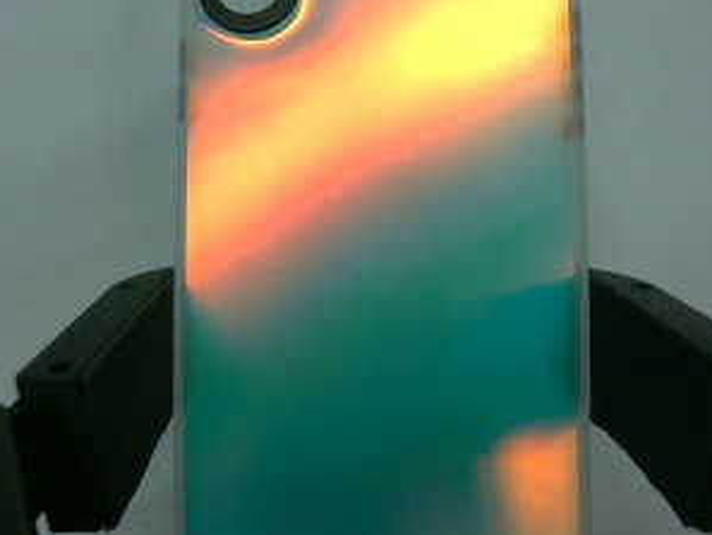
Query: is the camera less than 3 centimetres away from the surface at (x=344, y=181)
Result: No.
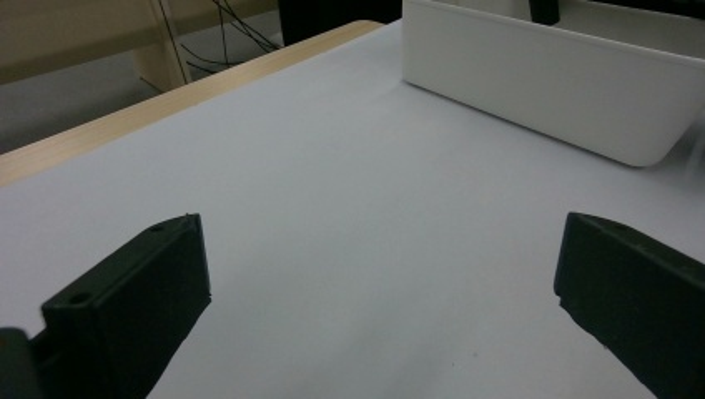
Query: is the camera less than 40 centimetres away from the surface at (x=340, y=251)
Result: Yes.
